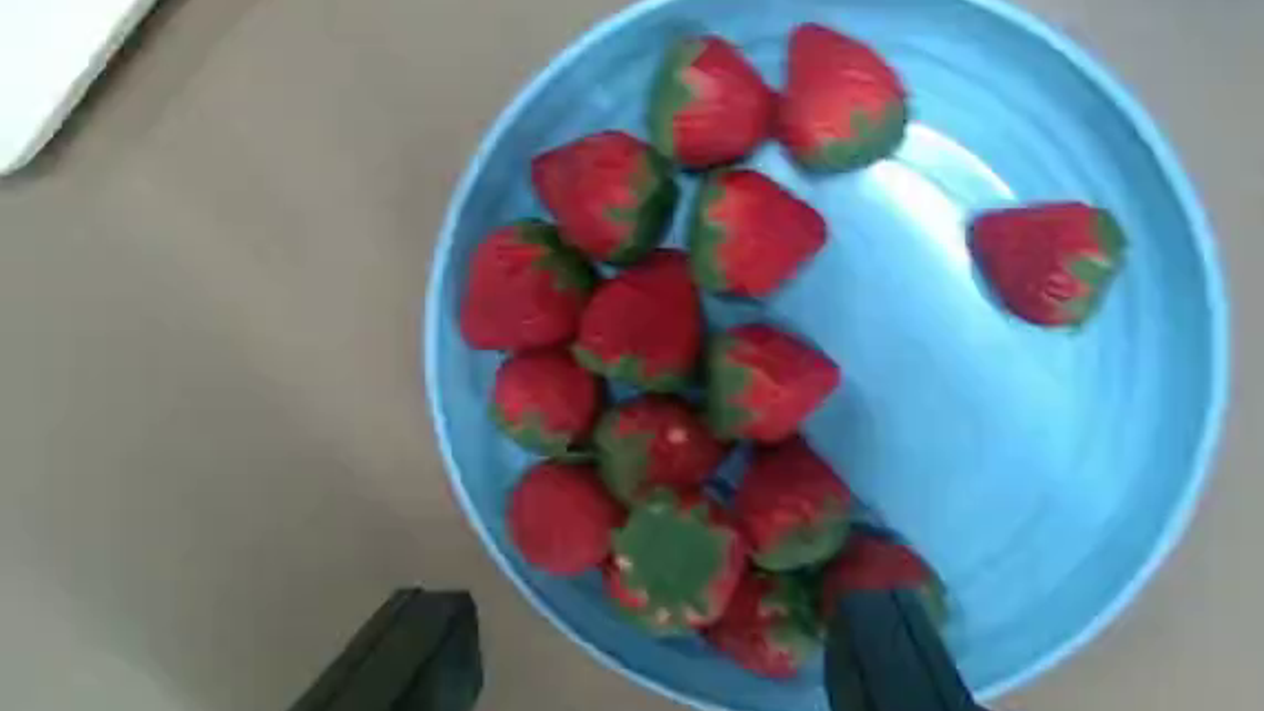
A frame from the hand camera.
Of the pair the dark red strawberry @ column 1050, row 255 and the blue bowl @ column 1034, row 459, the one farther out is the blue bowl.
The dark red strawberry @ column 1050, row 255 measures 1.3 inches across.
